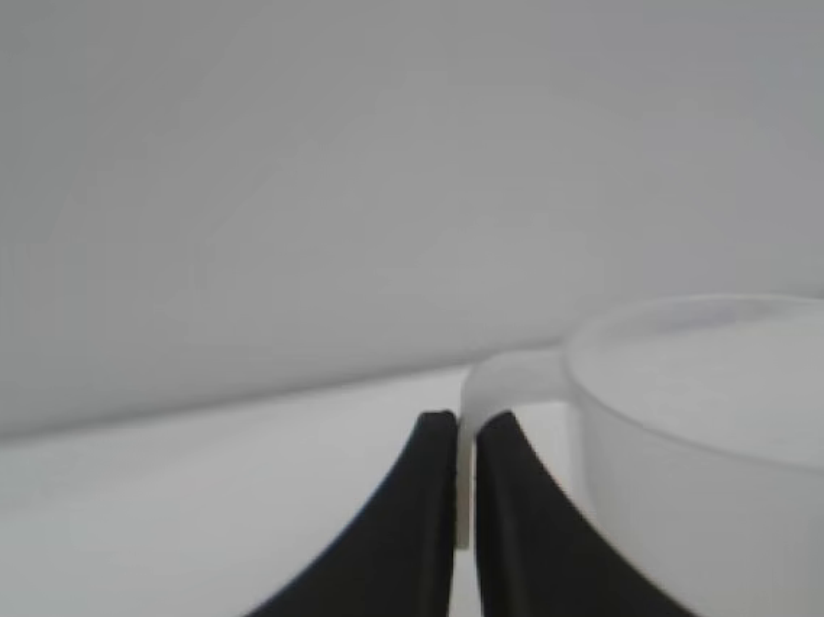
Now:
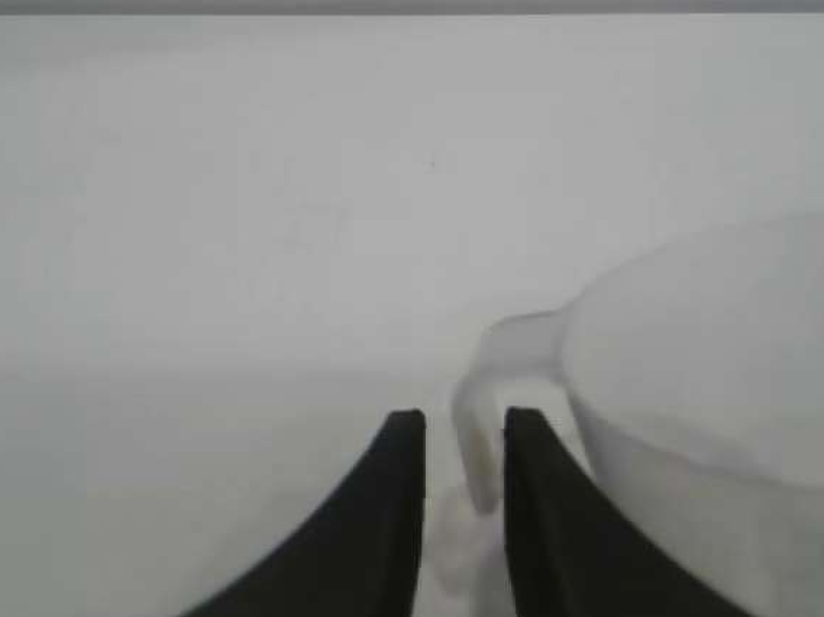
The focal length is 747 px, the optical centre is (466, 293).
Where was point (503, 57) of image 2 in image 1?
[456, 403]
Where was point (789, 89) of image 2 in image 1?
[690, 399]
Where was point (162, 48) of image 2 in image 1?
[175, 443]
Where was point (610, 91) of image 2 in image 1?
[546, 426]
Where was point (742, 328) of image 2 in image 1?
out of view
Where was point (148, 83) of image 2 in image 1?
[167, 483]
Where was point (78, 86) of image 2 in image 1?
[109, 497]
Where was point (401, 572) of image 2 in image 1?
on the gripper
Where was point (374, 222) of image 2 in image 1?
hidden
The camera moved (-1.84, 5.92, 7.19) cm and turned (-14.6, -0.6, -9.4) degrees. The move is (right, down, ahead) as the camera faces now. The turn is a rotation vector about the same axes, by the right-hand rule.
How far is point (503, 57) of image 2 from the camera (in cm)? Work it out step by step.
Same point in image 1: (456, 403)
Lens distortion: small
Without the rotation = (456, 403) rotated by (14.6, 0.6, 9.4) degrees = (462, 210)
Parallax in y = 210 − 57 = 153 px
Pixels from centre = 210 − 293 = -83 px
Depth = (focal length × move down − pixels from centre × move ahead) / parallax = (747 × 5.92 − (-83) × 7.19) / 153 = (4422.24 − (-596.77)) / 153 = 5019.01 / 153 = 32.8 cm
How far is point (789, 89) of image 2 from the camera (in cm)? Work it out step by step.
Same point in image 1: (690, 399)
Lens distortion: small
Without the rotation = (690, 399) rotated by (14.6, 0.6, 9.4) degrees = (692, 244)
Parallax in y = 244 − 89 = 155 px
Pixels from centre = 244 − 293 = -49 px
Depth = (focal length × move down − pixels from centre × move ahead) / parallax = (747 × 5.92 − (-49) × 7.19) / 155 = (4422.24 − (-352.31)) / 155 = 4774.55 / 155 = 30.8 cm
